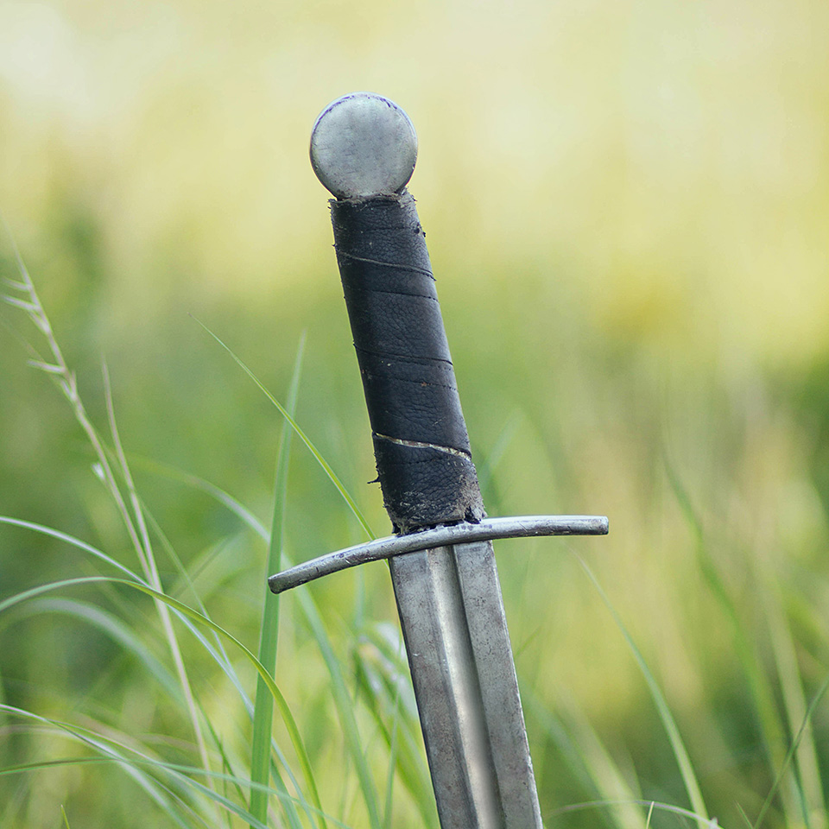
[request] The crossguard at (x=436, y=541): how long in centimetres? Format: JSON
[reply] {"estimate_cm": 15.6}
[request] Tell me how wide the black leather grip at (x=405, y=363) is. (Unit: centimetres) Format: JSON
[reply] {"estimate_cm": 4.2}
[request] How wide is the round pommel at (x=363, y=147) from the gripper's point of view in centimetres? Format: JSON
[reply] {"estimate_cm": 4.9}
